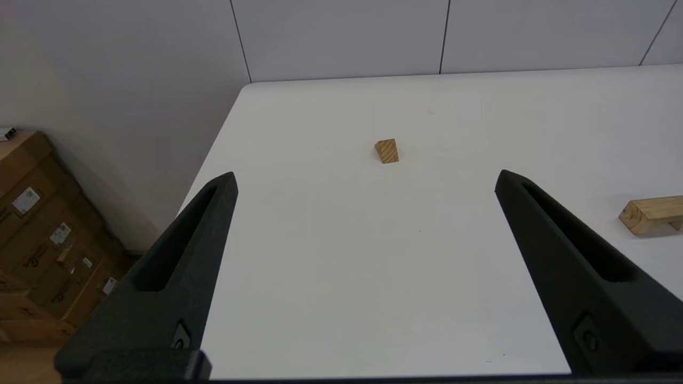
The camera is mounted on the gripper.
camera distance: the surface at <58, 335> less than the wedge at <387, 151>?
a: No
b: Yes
a
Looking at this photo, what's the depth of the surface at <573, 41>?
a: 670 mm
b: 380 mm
a
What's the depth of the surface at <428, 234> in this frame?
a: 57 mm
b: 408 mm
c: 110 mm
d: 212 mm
b
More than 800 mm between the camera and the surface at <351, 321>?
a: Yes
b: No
b
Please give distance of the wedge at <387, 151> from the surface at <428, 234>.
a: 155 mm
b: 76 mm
a
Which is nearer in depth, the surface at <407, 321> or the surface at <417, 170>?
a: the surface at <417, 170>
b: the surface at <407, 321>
b
